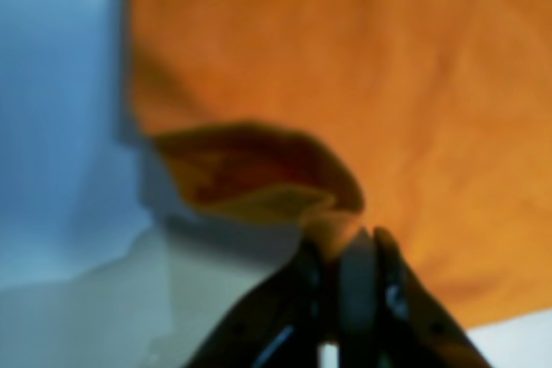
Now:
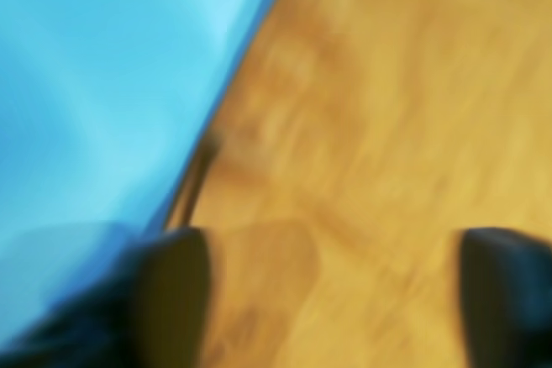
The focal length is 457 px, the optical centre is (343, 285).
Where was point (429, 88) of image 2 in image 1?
out of view
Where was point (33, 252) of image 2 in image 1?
out of view
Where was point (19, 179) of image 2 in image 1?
out of view
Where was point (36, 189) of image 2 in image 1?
out of view
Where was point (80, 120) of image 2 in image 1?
out of view
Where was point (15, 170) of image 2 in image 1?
out of view
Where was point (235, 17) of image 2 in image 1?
out of view
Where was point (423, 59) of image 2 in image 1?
out of view
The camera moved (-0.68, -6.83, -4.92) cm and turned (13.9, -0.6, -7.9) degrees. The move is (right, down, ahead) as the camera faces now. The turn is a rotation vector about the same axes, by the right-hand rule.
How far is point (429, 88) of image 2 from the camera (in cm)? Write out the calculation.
In image 1: out of view, so can't triangulate
Depth by eye ≈ 17.3 cm
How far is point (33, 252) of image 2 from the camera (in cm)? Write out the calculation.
In image 1: out of view, so can't triangulate
Depth by eye ≈ 13.6 cm
